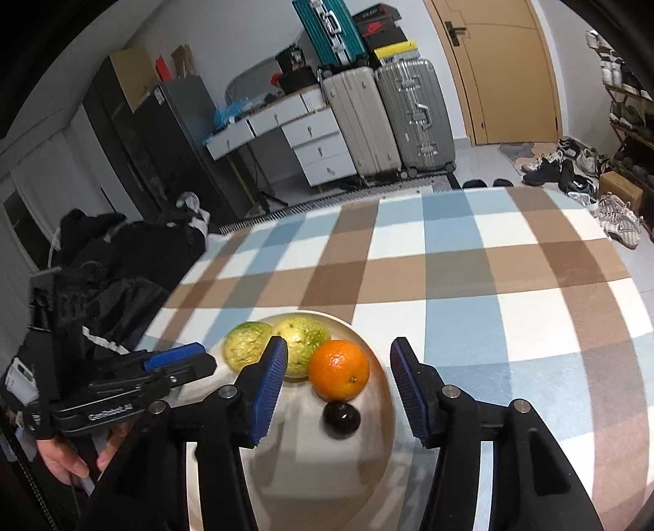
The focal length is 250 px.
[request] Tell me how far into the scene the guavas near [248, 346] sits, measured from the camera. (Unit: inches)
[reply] 7.2 inches
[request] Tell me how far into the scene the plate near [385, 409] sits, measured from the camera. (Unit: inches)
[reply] 5.4 inches
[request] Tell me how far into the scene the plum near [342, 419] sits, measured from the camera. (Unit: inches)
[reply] 5.4 inches
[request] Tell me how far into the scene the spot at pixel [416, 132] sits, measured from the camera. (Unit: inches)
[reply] 47.0 inches
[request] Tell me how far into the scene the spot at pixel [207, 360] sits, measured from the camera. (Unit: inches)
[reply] 6.5 inches
